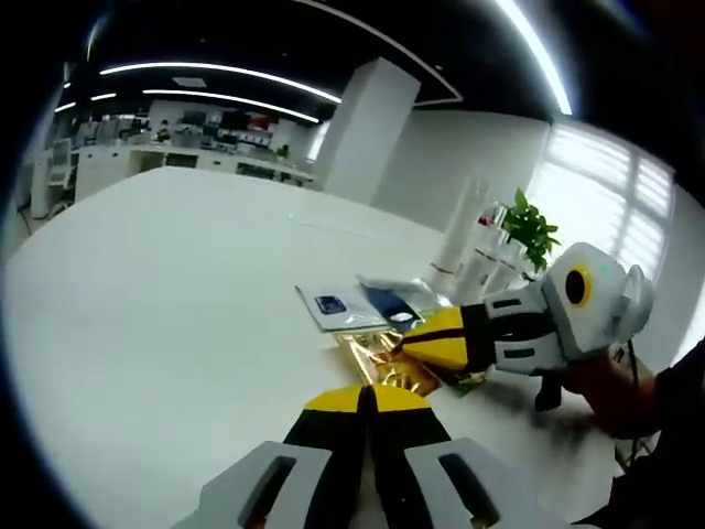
I'd like the distance from the camera to pixel (456, 195).
Answer: Depth: 2.73 m.
Tell me the distance from the viewpoint to pixel (250, 209).
Answer: Approximately 0.37 m.
Depth estimate for pixel (441, 197), please.
Answer: Depth: 2.92 m.
Of pixel (394, 125) and pixel (434, 347), which has the smaller depth?
Answer: Pixel (434, 347) is closest.
How far is pixel (434, 347) to pixel (523, 130)?
Answer: Around 3.15 m, point to point.
dist pixel (394, 125) to pixel (250, 209)?
Answer: Straight line: 2.85 m.
Depth reading at pixel (523, 130)?
Answer: About 1.90 m.
Camera distance of pixel (337, 310)?
Answer: Approximately 0.20 m.
